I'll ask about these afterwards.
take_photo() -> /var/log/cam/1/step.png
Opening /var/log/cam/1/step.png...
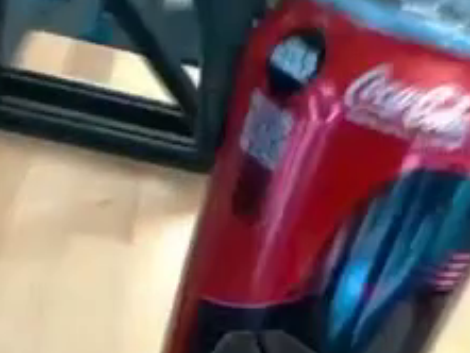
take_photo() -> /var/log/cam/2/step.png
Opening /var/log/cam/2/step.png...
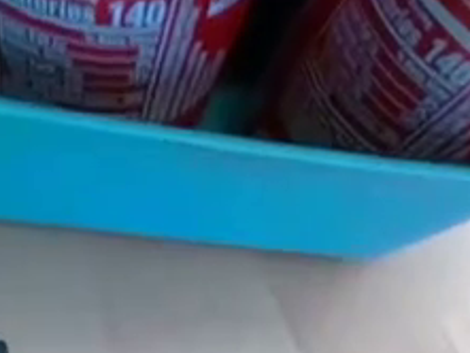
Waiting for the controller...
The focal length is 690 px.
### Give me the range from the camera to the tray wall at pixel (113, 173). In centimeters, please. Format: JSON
{"value_cm": 14.9}

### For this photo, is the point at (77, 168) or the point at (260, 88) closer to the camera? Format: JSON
{"value": "point at (77, 168)"}

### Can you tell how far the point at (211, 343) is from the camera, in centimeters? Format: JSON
{"value_cm": 19.0}

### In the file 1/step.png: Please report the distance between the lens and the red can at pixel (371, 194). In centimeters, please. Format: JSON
{"value_cm": 14.0}

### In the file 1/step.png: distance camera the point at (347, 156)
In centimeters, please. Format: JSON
{"value_cm": 13.8}

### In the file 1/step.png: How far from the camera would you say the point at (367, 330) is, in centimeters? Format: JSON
{"value_cm": 14.6}

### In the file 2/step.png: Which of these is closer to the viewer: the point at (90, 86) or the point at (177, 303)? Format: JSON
{"value": "point at (90, 86)"}

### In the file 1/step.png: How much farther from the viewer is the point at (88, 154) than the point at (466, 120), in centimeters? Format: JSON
{"value_cm": 46.3}

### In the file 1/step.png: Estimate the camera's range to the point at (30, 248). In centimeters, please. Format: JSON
{"value_cm": 49.3}

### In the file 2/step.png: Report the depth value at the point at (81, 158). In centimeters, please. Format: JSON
{"value_cm": 14.2}

